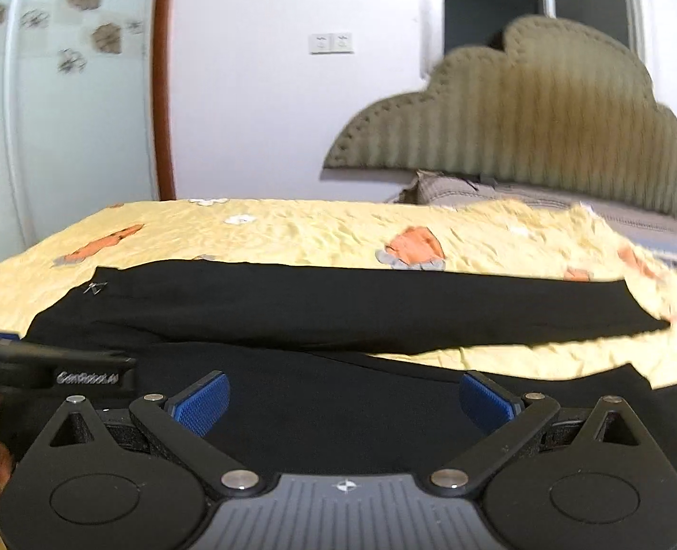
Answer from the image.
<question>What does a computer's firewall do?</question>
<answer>It monitors network traffic and blocks connections that aren't allowed by its rules.</answer>
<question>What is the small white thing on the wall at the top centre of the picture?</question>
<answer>It looks like a pair of wall sockets or switches side by side.</answer>
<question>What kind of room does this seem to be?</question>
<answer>It looks like a bedroom.</answer>
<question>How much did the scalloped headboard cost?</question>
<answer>Can't tell from the photo.</answer>
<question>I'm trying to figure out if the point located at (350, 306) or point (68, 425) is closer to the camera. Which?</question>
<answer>point (68, 425)</answer>
